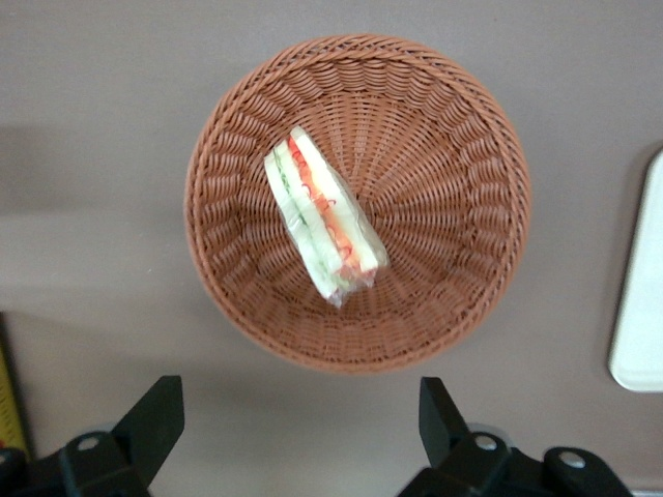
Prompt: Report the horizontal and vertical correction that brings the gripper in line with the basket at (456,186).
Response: Right: 12.6 centimetres, up: 7.9 centimetres.

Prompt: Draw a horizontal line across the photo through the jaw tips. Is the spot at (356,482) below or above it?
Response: Below.

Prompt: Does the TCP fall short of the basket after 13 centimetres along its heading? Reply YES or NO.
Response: YES.

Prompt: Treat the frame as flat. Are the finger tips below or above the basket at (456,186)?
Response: Below.

